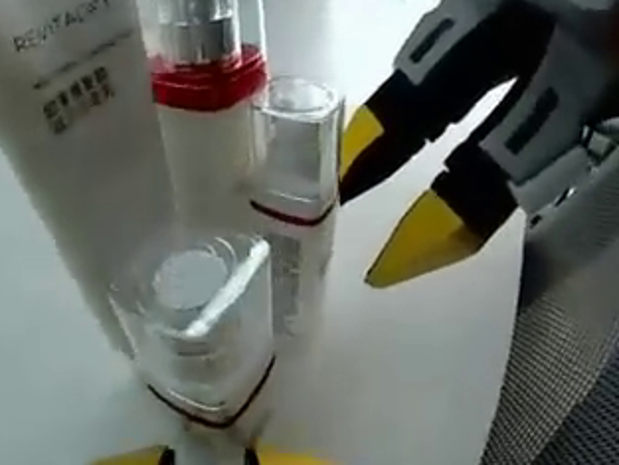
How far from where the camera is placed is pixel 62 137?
85 mm

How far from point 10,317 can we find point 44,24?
7.65 inches

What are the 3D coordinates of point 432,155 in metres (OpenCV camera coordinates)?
(0.104, -0.063, 0.335)

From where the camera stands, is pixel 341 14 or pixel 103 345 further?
pixel 341 14

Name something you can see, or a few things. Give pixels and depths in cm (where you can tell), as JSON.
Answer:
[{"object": "short clear-capped bottle", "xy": [192, 321]}, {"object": "tall white tube", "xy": [54, 93], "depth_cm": 8.0}, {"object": "slim clear-capped bottle", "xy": [297, 183]}, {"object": "red band", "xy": [206, 84]}]

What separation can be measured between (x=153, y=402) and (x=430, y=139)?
0.172m

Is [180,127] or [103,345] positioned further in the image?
[103,345]

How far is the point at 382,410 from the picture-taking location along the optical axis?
18.1 centimetres

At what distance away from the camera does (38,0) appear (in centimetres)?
6.9

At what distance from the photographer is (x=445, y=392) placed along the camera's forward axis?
188 millimetres

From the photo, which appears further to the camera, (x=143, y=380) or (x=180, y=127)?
(x=143, y=380)

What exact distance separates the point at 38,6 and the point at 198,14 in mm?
55

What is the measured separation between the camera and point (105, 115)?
0.317ft

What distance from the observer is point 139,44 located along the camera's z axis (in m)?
0.103

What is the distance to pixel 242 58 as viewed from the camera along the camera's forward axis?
133mm

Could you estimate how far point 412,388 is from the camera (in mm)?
190

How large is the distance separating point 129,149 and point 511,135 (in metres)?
0.122

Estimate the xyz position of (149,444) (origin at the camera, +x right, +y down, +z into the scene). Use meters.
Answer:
(-0.066, 0.094, 0.157)
